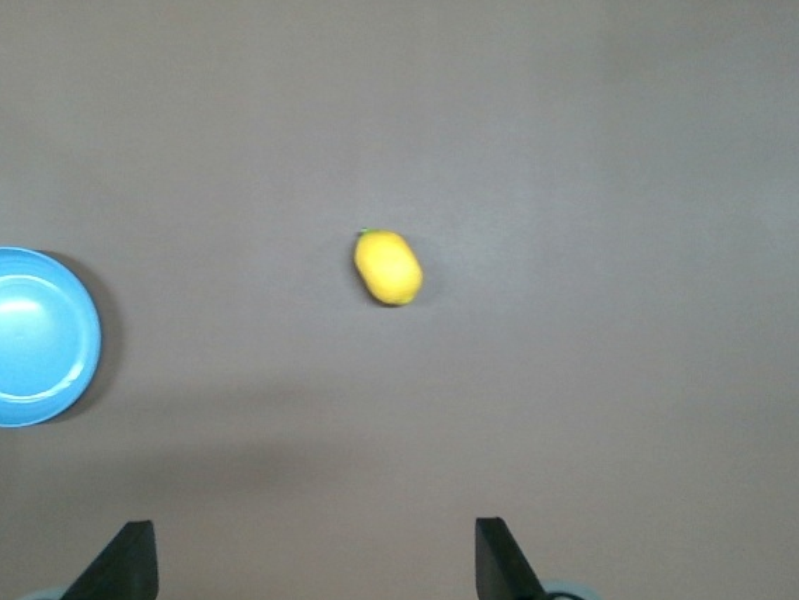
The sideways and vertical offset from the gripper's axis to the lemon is 0.05 m right and 0.08 m up.
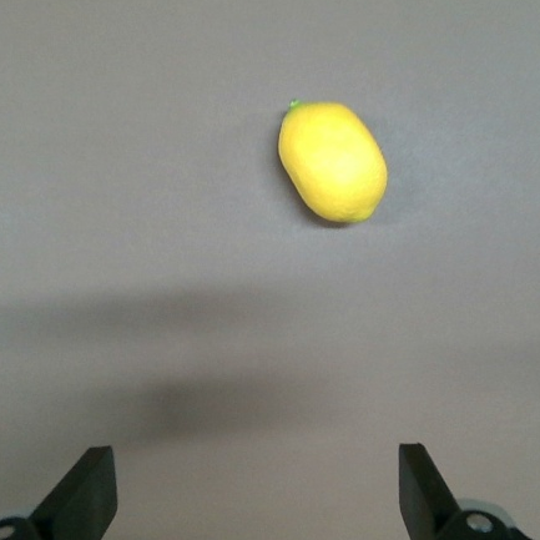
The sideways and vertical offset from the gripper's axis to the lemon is 0.04 m right and 0.12 m up.
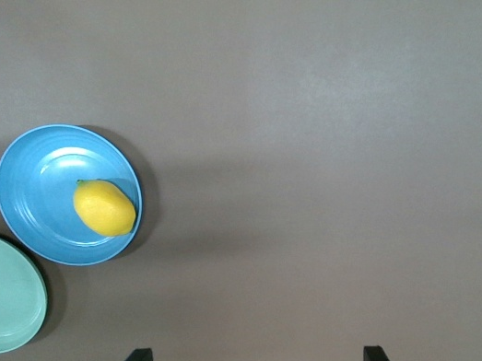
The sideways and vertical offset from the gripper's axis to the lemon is 0.22 m left and 0.05 m up.
